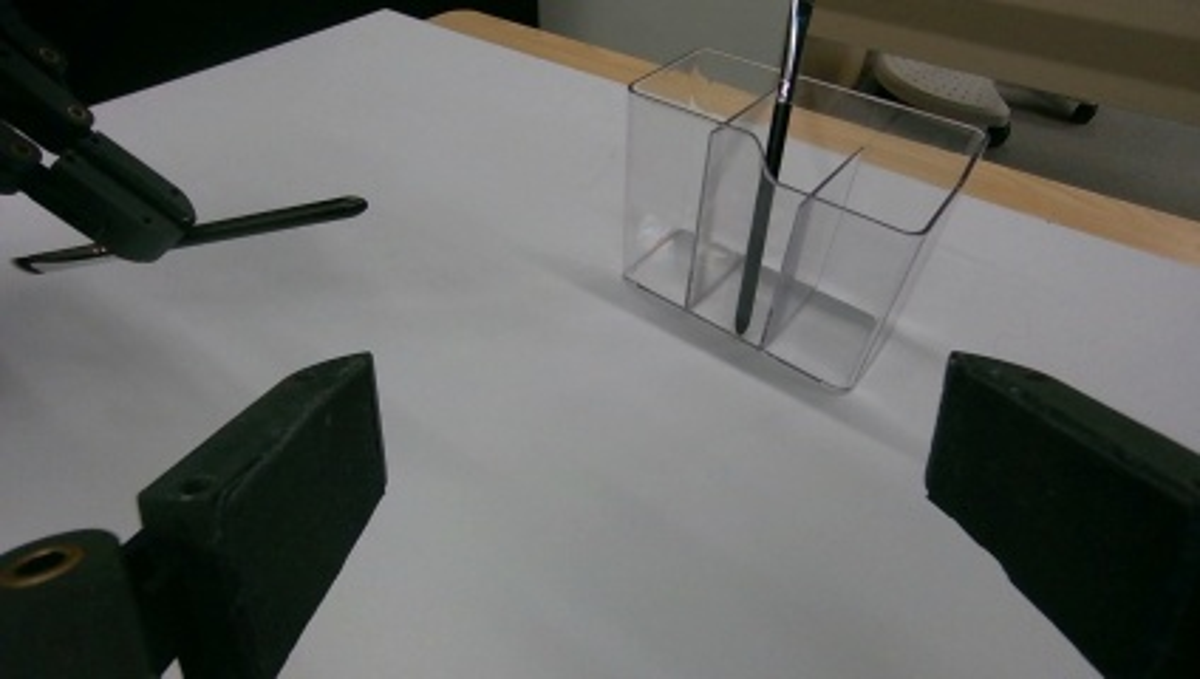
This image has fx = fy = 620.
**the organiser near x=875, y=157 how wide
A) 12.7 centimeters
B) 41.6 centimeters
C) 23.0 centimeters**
A

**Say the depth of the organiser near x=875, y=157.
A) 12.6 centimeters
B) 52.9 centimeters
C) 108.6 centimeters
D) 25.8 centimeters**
D

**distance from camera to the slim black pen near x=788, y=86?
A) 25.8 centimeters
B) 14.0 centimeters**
A

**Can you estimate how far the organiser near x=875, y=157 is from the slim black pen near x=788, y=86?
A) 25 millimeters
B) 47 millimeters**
B

